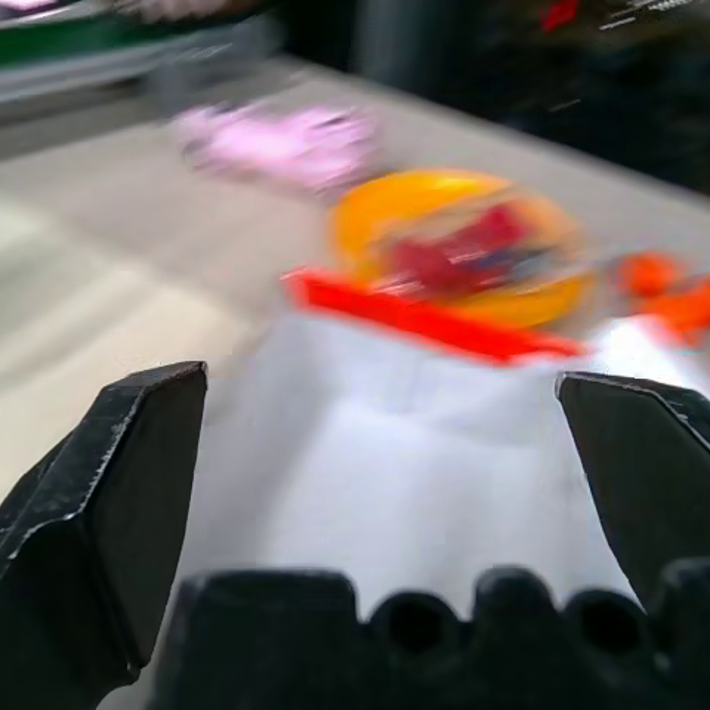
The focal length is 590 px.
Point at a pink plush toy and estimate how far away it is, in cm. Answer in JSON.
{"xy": [315, 148], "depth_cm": 45.5}
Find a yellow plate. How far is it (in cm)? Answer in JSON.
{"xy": [530, 306], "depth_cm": 38.7}
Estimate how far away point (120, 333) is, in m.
0.360
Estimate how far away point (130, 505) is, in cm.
6.7
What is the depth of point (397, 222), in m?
0.445
